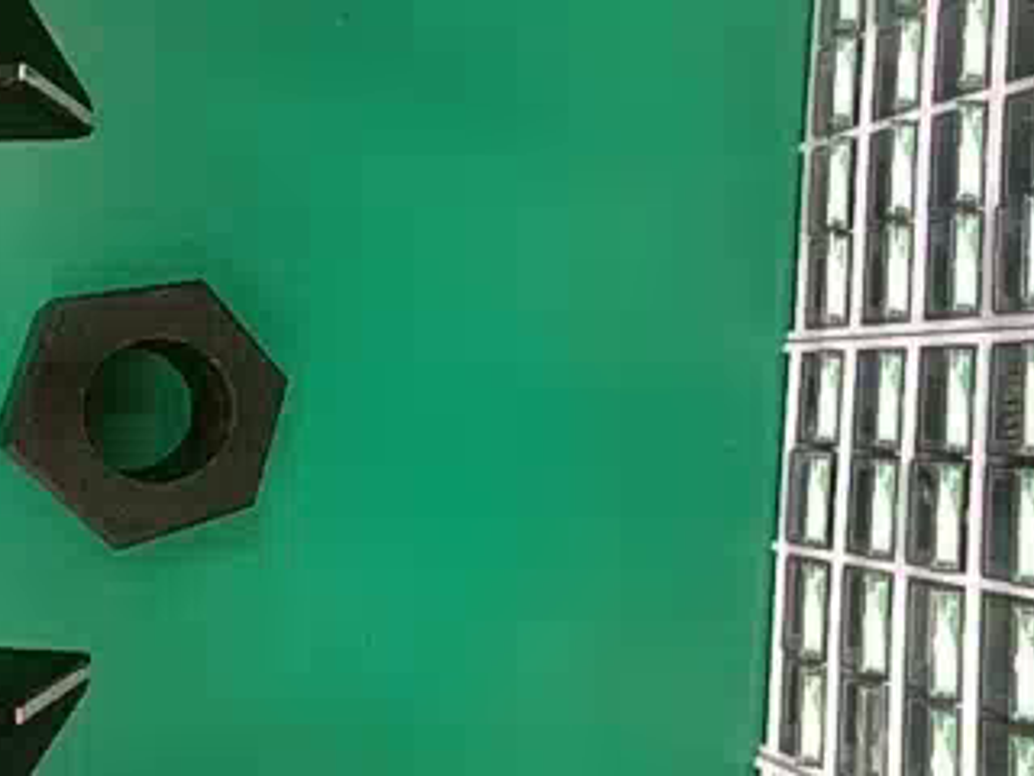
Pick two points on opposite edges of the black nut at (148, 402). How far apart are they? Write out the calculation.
True size ~ 8.5 cm
Edge pixels: (61, 499), (231, 312)
Size in pixels = sqrt((231 - 61)**2 + (499 - 312)**2) = 253 px
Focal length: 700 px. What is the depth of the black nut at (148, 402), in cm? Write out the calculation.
Depth = focal length * true size / size in pixels = 700 * 8.5 / 253 = 23.5 cm
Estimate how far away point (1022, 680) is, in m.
0.424
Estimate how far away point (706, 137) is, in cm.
50.9
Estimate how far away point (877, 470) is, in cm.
50.3
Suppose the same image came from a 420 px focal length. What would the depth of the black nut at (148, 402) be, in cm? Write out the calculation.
Depth = focal length * true size / size in pixels = 420 * 8.5 / 253 = 14.1 cm
